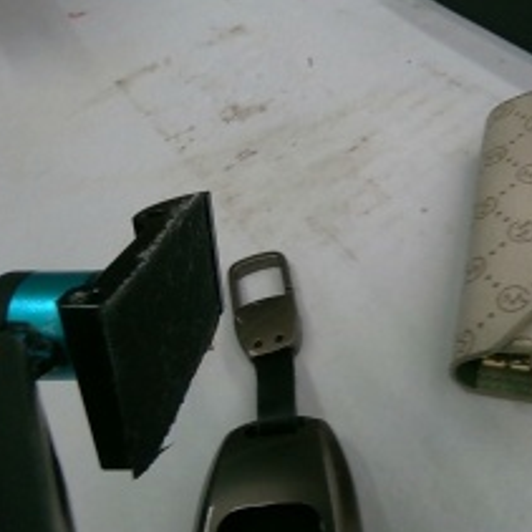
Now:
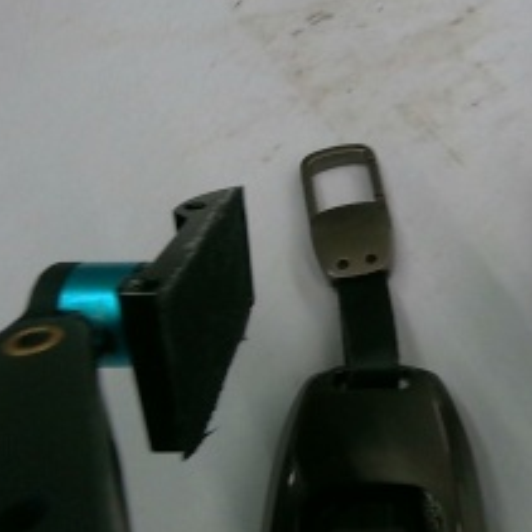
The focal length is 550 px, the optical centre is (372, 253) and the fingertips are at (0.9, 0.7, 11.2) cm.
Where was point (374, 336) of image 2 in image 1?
[277, 397]
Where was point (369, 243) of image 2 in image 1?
[278, 326]
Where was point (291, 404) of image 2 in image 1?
[213, 455]
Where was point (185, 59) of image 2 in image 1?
[139, 195]
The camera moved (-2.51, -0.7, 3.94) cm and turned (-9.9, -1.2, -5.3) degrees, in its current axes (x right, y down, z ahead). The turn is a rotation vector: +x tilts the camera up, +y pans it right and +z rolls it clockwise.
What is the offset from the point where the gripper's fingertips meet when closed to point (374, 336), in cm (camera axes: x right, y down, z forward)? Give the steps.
In image 1: (277, 397)
Lens distortion: small
Without the rotation = (277, 397) rotated by (9.9, 1.2, 5.3) degrees = (283, 290)
Shift in x = 283 − 374 = -91 px
Pixels from centre = 283 − 372 = -89 px
Depth = (focal length × move right − pixels from centre × move ahead) / shift = (550 × (-2.51) − (-89) × 3.94) / (-91) = (-1380.5 − (-350.66)) / (-91) = -1029.84 / (-91) = 11.3 cm
Right of the camera = (x − centre x) × depth / focal length = (374 − 372) × 11.3 / 550 = 0.0 cm
Down from the camera = (y − centre y) × depth / focal length = (336 − 253) × 11.3 / 550 = 1.7 cm
Offset = (right, down, depth) − fingertips = (0.0, 1.7, 11.3) − (0.9, 0.7, 11.2) = (-0.9, 1.0, 0.1) cm
Between the fingers? maybe
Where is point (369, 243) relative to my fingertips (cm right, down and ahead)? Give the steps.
In image 1: (278, 326)
Lens distortion: small
Without the rotation = (278, 326) rotated by (9.9, 1.2, 5.3) degrees = (289, 222)
Shift in x = 289 − 369 = -80 px
Pixels from centre = 289 − 372 = -83 px
Depth = (focal length × move right − pixels from centre × move ahead) / shift = (550 × (-2.51) − (-83) × 3.94) / (-80) = (-1380.5 − (-327.02)) / (-80) = -1053.48 / (-80) = 13.2 cm
Right of the camera = (x − centre x) × depth / focal length = (369 − 372) × 13.2 / 550 = -0.1 cm
Down from the camera = (y − centre y) × depth / focal length = (243 − 253) × 13.2 / 550 = -0.2 cm
Offset = (right, down, depth) − fingertips = (-0.1, -0.2, 13.2) − (0.9, 0.7, 11.2) = (-1.0, -0.9, 2.0) cm
Between the fingers? no
